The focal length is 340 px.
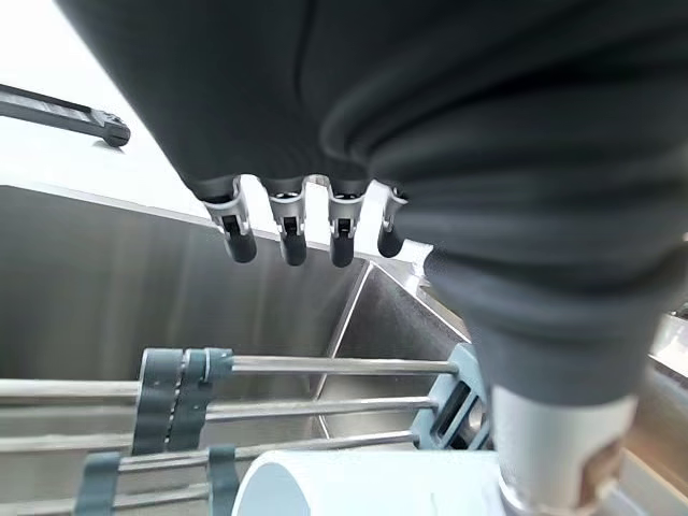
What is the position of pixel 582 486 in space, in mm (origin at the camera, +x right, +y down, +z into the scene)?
(51, 46, 75)

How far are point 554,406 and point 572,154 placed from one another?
0.048 m

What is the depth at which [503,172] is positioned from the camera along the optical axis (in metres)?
0.053

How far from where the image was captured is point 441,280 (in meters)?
0.069

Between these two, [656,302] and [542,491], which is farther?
[542,491]

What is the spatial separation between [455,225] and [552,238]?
0.016 metres

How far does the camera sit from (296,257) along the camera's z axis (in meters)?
0.197

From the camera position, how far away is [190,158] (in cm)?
8.2

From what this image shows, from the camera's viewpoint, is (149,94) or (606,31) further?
(149,94)

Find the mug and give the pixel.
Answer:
(355, 485)

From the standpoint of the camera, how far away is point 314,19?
0.048 meters

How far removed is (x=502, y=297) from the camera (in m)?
0.060

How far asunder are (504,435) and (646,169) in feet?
0.198

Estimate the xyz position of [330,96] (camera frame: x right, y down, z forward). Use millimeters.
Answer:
(-4, -33, 60)

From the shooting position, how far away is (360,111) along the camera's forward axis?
0.060m

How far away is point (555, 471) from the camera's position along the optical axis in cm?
7.4

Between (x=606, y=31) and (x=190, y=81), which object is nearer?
(x=606, y=31)

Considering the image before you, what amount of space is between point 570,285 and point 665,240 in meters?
0.014
